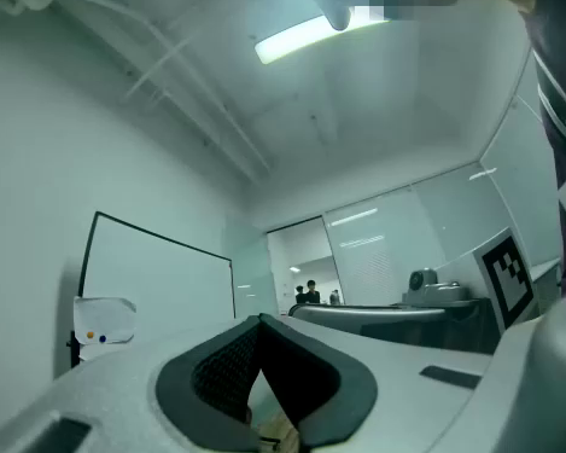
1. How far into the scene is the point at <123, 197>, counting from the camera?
It's 107.4 cm away.
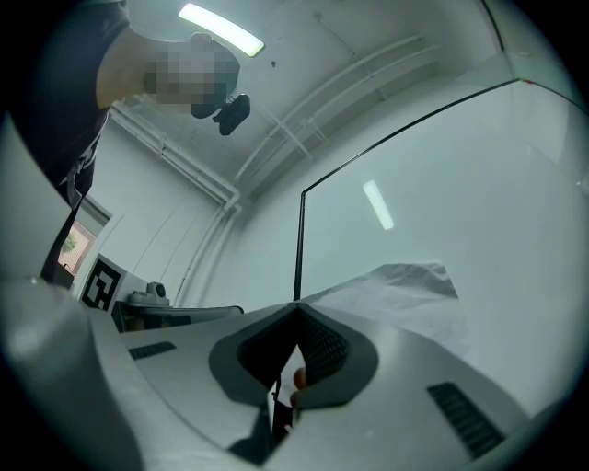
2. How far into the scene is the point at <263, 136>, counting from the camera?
It's 194.0 cm away.
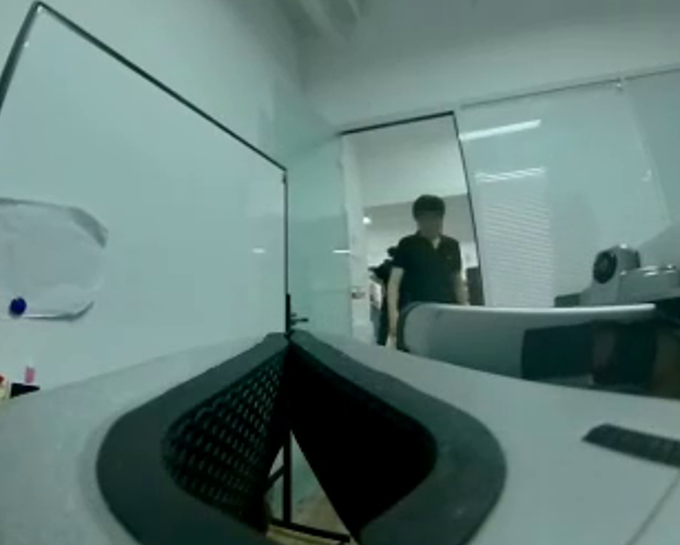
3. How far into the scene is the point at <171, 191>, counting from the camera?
It's 80.4 cm away.
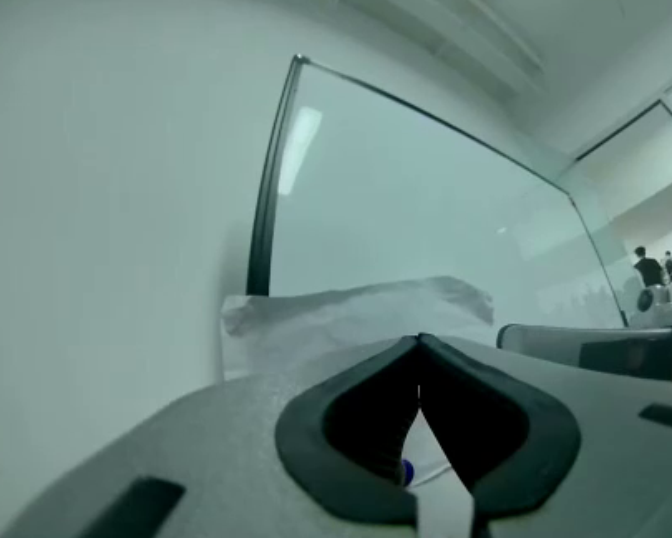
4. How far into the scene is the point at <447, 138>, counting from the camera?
It's 47.4 cm away.
